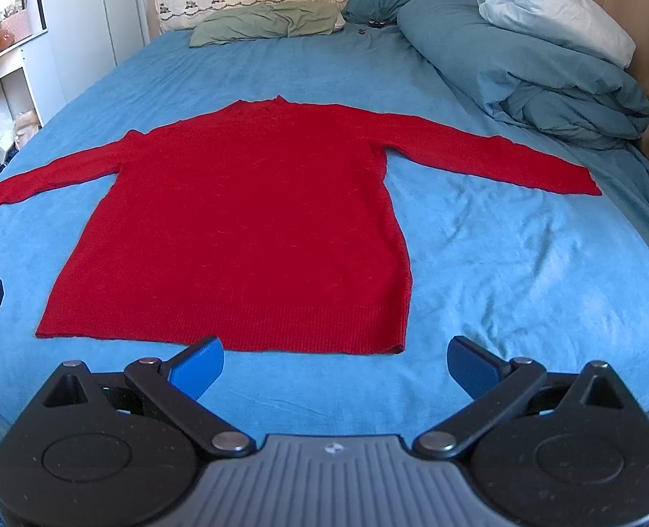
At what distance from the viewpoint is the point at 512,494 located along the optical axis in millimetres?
41

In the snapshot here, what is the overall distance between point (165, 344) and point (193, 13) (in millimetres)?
1772

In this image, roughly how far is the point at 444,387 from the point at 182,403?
27.6 cm

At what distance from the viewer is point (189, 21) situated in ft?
4.507

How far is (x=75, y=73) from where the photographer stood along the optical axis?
1.020 m

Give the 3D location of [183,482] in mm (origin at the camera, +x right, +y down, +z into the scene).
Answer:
(-24, 36, 46)

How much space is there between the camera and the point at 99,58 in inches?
46.09

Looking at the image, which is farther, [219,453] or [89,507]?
[219,453]

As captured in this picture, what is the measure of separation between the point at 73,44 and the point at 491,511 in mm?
1718

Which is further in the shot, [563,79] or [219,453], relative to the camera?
[563,79]

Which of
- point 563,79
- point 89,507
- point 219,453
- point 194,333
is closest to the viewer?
point 89,507

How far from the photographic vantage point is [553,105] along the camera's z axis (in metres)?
0.549

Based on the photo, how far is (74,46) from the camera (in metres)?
0.970

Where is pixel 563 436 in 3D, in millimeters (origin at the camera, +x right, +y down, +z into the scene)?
(47, 34, 51)

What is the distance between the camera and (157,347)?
325 millimetres

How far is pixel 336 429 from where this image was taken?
272 mm

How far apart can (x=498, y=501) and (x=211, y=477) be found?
1.88 inches

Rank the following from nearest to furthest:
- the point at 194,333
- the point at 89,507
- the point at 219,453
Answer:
the point at 89,507 → the point at 219,453 → the point at 194,333

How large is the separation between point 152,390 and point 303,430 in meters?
0.227

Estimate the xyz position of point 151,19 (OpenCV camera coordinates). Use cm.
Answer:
(-96.5, -135.5, 141.6)

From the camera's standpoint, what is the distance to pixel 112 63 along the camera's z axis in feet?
4.210

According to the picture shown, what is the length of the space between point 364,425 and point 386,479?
247 mm
